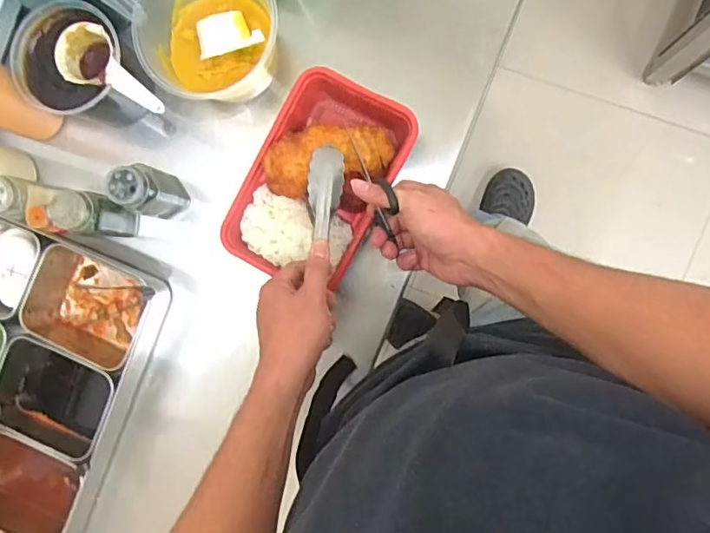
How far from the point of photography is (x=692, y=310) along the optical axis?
1.107 feet

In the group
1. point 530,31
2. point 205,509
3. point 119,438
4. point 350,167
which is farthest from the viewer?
point 530,31

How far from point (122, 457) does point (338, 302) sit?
312 mm

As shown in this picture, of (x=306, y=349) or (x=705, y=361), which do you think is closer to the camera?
(x=705, y=361)

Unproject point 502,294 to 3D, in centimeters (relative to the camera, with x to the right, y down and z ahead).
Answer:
(12.2, 2.3, 45.0)

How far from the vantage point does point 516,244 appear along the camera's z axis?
17.01 inches

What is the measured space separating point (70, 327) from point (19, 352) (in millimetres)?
105

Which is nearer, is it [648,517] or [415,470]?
[648,517]

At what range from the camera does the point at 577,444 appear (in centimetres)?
25.7

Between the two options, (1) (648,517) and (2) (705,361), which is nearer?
(1) (648,517)

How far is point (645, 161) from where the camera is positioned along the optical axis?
4.148ft

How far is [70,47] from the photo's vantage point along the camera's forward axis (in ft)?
1.731

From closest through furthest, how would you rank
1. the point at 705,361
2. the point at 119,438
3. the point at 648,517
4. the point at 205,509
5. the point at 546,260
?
1. the point at 648,517
2. the point at 705,361
3. the point at 205,509
4. the point at 546,260
5. the point at 119,438

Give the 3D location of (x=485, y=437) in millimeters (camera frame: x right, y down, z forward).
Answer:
(64, 84, 269)

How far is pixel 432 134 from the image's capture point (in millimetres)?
594

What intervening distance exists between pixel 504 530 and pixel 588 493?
3.9cm

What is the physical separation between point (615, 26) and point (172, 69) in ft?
3.650

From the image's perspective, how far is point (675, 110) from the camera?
1.271m

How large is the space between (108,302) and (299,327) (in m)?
0.295

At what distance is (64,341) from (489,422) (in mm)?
513

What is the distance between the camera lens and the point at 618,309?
1.201 feet

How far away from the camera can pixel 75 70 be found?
53.8cm

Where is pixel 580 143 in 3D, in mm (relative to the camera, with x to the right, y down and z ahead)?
(525, -286, 1270)
